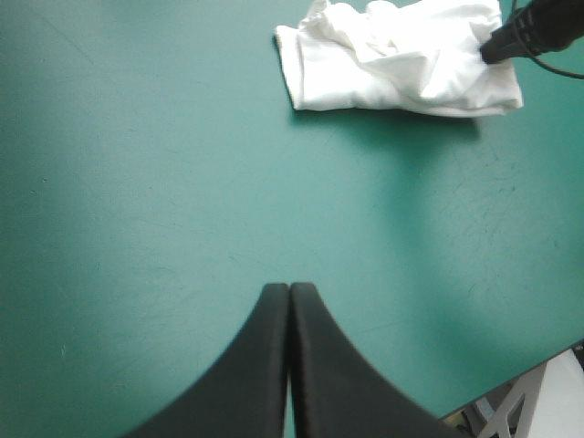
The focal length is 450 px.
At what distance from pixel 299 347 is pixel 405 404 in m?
0.025

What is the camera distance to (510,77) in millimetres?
503

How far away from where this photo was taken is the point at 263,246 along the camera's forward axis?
0.422 m

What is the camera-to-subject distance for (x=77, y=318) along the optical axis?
0.357 m

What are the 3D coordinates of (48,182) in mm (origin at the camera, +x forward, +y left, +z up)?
(393, 207, 12)

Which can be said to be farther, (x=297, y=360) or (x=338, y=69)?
(x=338, y=69)

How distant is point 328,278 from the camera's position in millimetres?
427

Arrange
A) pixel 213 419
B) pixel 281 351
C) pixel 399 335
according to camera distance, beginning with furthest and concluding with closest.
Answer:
1. pixel 399 335
2. pixel 281 351
3. pixel 213 419

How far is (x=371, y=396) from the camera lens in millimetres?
69

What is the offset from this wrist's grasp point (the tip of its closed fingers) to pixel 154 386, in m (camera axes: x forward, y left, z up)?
(0.232, 0.105, -0.116)

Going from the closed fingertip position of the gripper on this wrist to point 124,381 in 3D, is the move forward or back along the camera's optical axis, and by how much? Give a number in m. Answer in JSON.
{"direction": "forward", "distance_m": 0.228}

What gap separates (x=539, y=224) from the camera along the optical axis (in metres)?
0.526

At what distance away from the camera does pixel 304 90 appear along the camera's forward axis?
0.487 metres

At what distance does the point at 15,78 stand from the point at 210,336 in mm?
299

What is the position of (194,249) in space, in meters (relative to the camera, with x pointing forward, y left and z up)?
(0.404, 0.083, -0.048)

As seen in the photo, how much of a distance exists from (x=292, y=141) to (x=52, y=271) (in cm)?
25.4

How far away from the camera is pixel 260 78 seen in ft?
1.648

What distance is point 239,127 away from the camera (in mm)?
469

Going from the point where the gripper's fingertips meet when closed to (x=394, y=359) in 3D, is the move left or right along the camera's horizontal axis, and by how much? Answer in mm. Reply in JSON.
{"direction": "right", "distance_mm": 95}

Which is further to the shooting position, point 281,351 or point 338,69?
point 338,69

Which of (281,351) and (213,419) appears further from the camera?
(281,351)

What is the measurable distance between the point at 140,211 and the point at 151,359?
0.127 metres

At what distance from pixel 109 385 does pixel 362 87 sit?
14.67 inches

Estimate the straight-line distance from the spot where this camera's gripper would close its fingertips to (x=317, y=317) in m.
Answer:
0.025

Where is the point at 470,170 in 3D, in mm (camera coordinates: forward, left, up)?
(532, -214, 31)

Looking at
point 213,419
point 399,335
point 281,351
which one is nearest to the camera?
point 213,419

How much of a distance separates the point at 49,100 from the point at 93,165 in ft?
0.256
